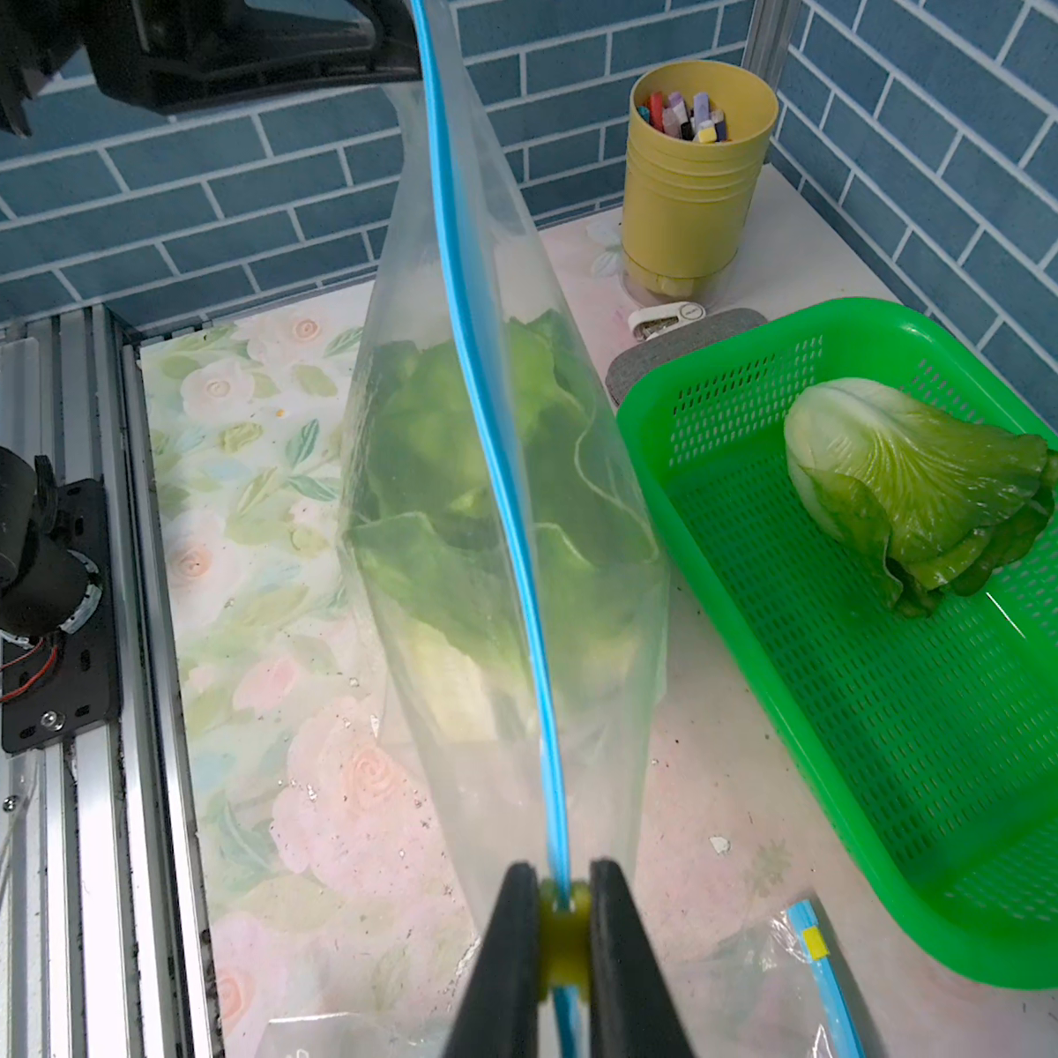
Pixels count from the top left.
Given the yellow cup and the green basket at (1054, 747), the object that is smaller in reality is the yellow cup.
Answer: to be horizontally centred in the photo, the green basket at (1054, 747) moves left.
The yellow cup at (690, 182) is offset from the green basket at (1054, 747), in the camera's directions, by 22.9 cm to the left, 39.1 cm up and 6.5 cm forward.
